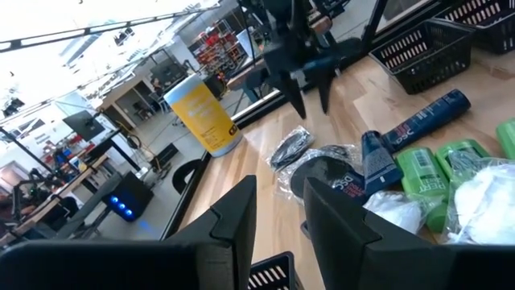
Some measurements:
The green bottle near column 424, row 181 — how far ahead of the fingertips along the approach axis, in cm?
12.4 cm forward.
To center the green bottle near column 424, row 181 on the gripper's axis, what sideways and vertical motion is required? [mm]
The gripper should go 146 mm to the right and 59 mm down.
